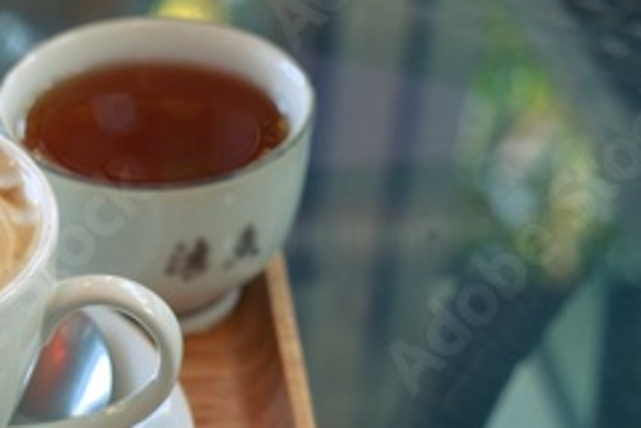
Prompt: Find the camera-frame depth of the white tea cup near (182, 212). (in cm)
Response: 61.6 cm

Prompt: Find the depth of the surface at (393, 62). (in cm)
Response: 76.2 cm

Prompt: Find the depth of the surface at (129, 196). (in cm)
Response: 61.3 cm

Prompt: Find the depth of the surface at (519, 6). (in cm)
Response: 77.5 cm

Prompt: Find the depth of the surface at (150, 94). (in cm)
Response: 66.5 cm

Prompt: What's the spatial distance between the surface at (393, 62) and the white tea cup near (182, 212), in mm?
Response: 169 mm

